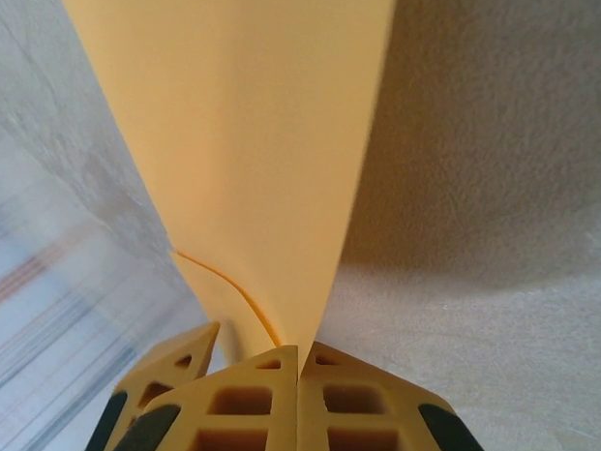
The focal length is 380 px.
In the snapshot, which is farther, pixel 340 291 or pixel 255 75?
pixel 340 291

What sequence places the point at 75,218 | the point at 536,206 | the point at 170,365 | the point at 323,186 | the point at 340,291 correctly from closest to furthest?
the point at 536,206 → the point at 323,186 → the point at 340,291 → the point at 170,365 → the point at 75,218

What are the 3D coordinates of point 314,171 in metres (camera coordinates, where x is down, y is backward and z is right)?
(-0.011, -0.082, 0.003)

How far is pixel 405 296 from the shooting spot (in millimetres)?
95

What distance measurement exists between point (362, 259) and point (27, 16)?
12.3cm

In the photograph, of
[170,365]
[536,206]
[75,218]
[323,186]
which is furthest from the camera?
[75,218]

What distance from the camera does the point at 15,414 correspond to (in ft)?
1.919

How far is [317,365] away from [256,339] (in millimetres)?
68

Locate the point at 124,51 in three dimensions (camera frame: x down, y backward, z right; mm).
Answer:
(-44, -94, -44)

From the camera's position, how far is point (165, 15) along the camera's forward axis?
0.078 meters

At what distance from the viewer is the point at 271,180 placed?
92 millimetres

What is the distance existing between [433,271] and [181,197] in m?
0.083

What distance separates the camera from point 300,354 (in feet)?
0.274

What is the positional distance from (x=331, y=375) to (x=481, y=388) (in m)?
0.053

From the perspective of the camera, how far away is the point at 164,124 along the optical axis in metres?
0.105

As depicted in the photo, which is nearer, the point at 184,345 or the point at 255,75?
the point at 255,75

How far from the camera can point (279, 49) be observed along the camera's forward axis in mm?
66

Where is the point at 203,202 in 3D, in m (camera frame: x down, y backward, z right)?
(-0.007, -0.119, -0.030)

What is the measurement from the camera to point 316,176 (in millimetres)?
82

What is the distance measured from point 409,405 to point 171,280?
0.574 ft

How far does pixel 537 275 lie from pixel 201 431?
0.063 metres

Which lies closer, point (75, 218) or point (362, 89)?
point (362, 89)

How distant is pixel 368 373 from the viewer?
2.97 inches
